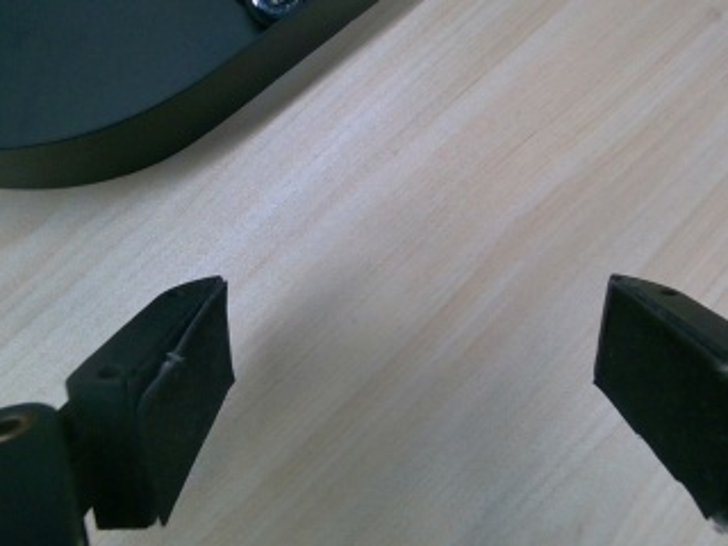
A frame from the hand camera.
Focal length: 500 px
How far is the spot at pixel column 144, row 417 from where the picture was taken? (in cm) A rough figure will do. 7
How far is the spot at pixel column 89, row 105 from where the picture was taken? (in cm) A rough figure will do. 14
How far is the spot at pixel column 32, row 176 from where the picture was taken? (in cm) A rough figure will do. 13
